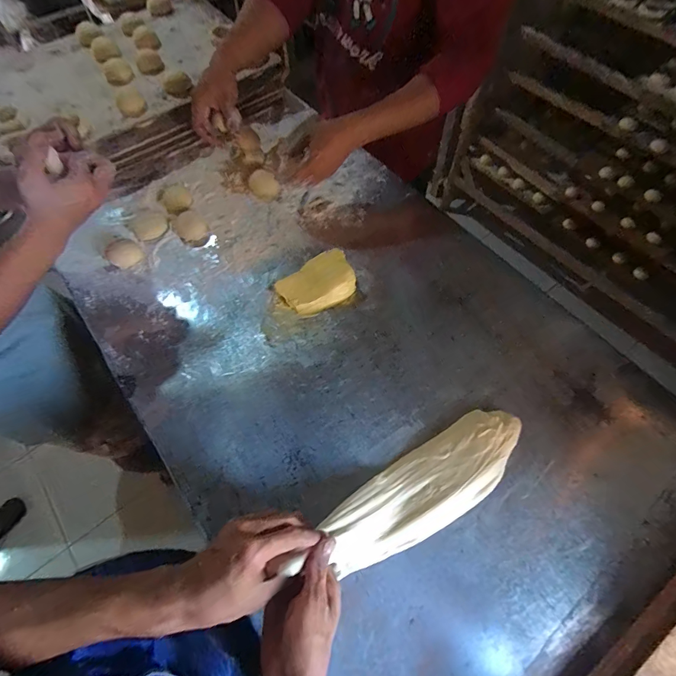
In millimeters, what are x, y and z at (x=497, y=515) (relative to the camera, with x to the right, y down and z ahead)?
(201, 223, 473)

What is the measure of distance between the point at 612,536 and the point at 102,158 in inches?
34.26

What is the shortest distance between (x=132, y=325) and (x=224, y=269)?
17.7cm

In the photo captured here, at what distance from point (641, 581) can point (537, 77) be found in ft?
5.64

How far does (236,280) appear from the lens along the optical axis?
2.153ft

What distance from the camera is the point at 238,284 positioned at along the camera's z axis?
653 mm

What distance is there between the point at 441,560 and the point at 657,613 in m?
0.23

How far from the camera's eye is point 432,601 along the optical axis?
432 mm

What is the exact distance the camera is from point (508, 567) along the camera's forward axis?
1.464 feet

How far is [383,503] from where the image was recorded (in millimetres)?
456

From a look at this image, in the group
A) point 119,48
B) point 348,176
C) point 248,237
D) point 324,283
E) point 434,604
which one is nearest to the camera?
point 434,604

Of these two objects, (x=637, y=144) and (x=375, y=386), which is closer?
(x=375, y=386)

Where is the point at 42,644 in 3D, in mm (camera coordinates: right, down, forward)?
(-232, 241, 296)

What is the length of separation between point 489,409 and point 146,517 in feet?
4.51

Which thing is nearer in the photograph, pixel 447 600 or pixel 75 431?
pixel 447 600

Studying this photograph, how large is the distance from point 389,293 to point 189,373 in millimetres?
345

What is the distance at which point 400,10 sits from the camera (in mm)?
724

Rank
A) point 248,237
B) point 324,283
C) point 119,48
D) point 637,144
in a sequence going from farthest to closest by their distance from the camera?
1. point 637,144
2. point 119,48
3. point 248,237
4. point 324,283

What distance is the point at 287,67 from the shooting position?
35.16 inches

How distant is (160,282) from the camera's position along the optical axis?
0.66m

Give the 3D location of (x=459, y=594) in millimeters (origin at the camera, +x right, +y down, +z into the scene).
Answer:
(140, 296, 434)

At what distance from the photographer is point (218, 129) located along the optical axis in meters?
0.77

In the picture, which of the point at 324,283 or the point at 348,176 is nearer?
the point at 324,283
